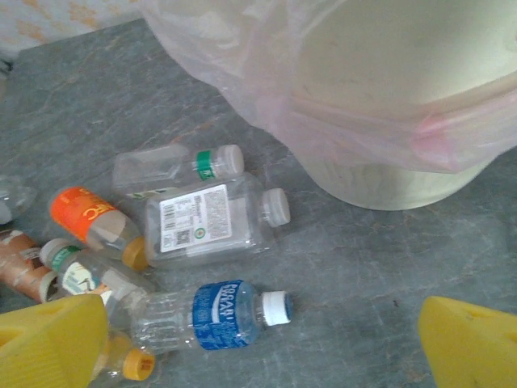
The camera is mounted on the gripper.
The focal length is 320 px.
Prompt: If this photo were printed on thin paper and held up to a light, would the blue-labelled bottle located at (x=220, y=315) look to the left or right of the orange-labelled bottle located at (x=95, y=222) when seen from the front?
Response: right

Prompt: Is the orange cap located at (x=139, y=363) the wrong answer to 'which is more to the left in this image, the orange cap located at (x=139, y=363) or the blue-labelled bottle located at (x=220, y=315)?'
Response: no

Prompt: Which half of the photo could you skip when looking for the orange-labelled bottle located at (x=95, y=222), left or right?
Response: right

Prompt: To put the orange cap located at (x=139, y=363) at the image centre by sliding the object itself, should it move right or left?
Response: right

